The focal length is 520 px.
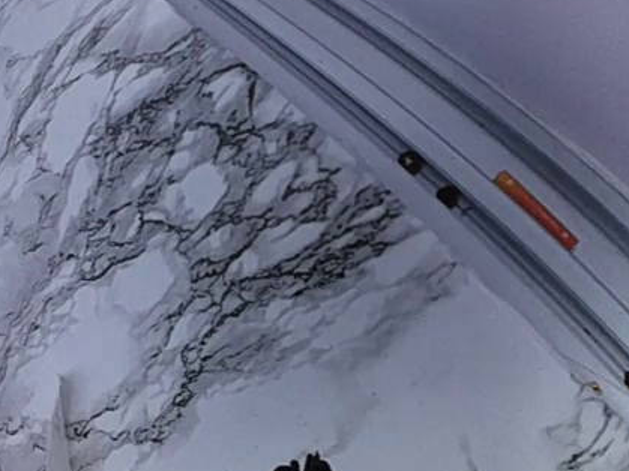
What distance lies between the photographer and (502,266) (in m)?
0.155

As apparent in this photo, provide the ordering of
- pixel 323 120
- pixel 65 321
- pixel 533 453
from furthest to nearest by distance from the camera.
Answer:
1. pixel 65 321
2. pixel 323 120
3. pixel 533 453

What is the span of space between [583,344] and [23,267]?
247 millimetres

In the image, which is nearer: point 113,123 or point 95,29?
point 113,123

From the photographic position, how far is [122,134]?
22.5 centimetres

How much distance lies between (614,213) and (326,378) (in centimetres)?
11.2

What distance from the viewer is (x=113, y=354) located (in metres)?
0.201

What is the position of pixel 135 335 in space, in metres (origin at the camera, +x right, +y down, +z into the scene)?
(-0.072, 0.041, 0.199)

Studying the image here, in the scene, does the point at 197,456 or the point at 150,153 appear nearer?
the point at 197,456

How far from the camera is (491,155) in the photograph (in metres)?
0.168

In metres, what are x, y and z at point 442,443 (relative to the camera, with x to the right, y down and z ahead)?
(0.040, 0.065, 0.150)

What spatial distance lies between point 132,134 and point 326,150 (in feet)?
0.314

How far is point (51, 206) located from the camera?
9.22 inches

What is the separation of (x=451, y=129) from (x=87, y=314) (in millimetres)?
167

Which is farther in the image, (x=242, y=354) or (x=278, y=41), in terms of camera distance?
(x=278, y=41)

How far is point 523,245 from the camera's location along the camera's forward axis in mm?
156

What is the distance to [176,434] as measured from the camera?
0.601 ft

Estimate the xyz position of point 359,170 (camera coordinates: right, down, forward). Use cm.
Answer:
(1.6, -2.3, 17.9)

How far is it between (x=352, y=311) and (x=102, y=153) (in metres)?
0.141

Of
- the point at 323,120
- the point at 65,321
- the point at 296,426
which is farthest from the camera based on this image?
the point at 65,321

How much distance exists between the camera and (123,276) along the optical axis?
8.17 inches

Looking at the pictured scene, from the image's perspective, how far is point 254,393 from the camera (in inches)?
6.91

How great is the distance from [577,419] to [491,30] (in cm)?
12.9
